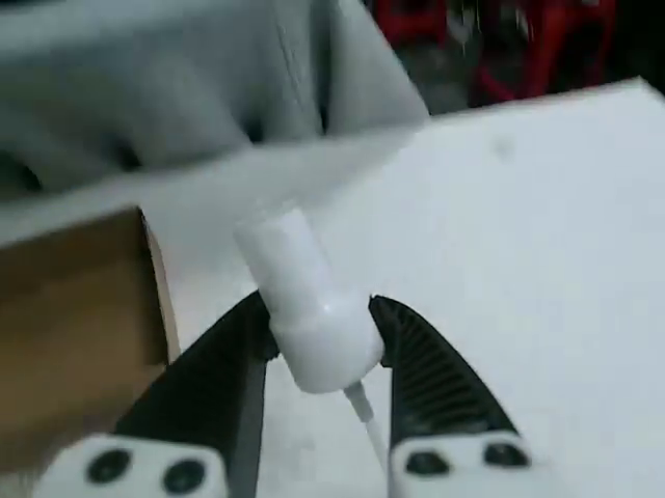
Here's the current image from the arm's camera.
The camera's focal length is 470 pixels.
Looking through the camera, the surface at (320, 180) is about 44 centimetres away.
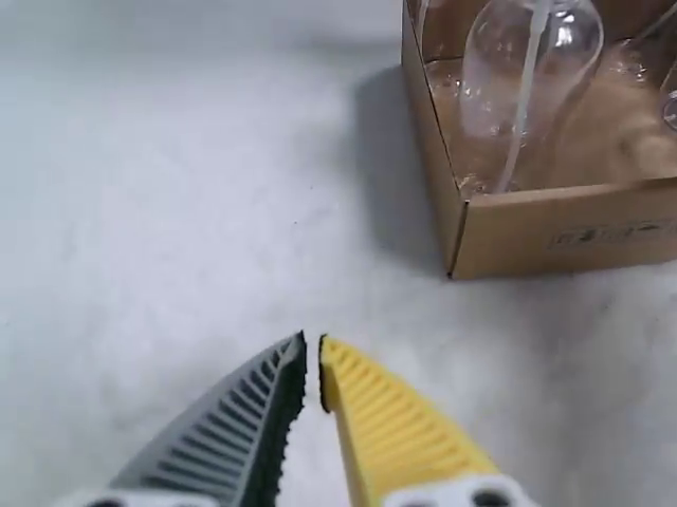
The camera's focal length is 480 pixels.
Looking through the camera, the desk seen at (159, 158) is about 27 centimetres away.
